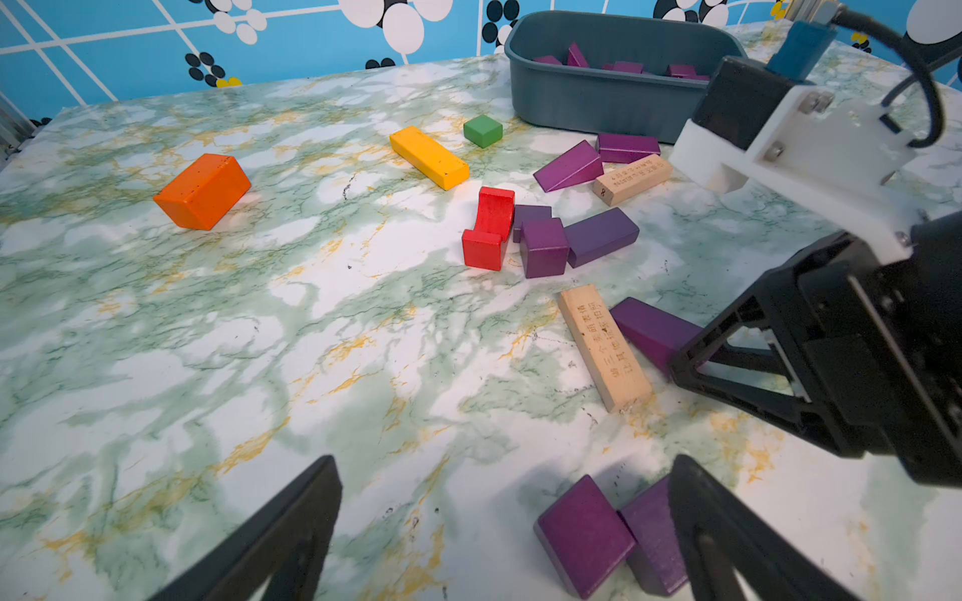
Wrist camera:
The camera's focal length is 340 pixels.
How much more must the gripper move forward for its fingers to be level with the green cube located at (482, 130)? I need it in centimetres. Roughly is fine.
About 32 centimetres
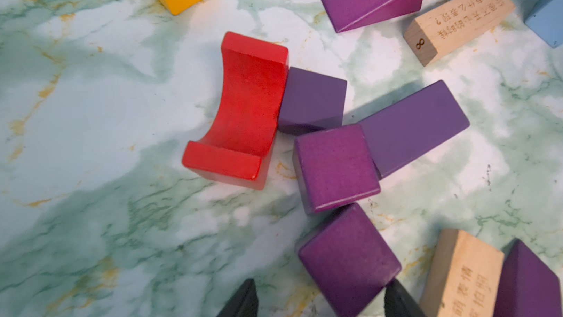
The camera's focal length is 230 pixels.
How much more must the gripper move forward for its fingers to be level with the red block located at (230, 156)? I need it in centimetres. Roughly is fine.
About 2 centimetres
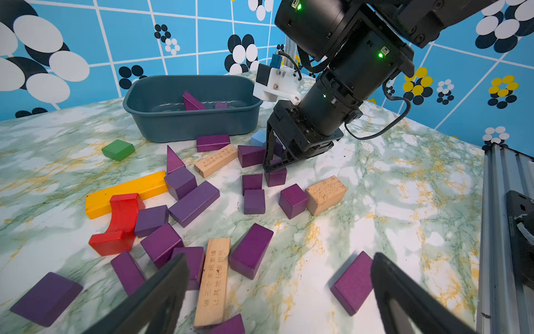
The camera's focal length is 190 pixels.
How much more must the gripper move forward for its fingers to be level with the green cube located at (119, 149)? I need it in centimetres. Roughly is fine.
About 22 centimetres
